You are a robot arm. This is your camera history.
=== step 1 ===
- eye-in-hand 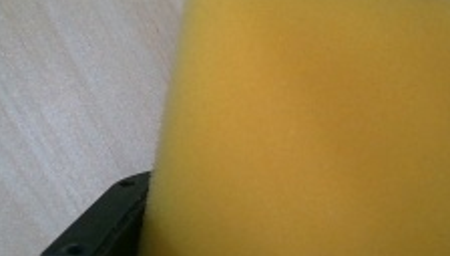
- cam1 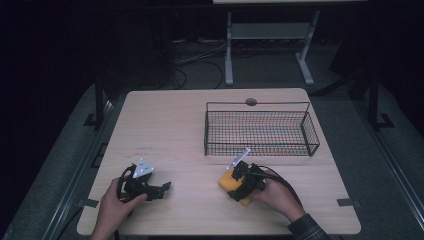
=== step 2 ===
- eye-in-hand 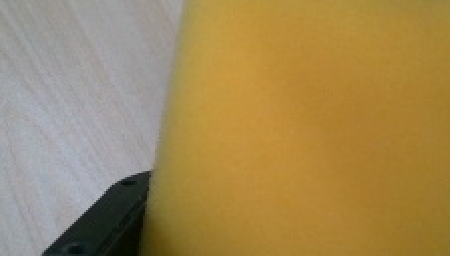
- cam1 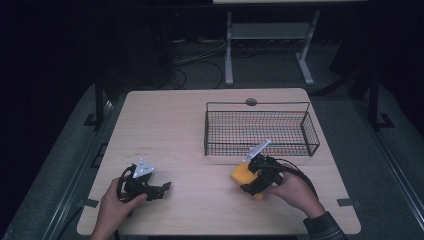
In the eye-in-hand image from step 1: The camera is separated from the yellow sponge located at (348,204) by 6.4 centimeters.
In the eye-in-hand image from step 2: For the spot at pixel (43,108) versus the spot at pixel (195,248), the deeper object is the spot at pixel (43,108).
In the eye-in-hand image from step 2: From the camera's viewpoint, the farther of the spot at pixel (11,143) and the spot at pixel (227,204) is the spot at pixel (11,143).
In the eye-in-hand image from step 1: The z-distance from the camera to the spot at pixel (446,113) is 6.4 centimeters.
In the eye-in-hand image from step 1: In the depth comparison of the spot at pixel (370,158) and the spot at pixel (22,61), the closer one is the spot at pixel (370,158).
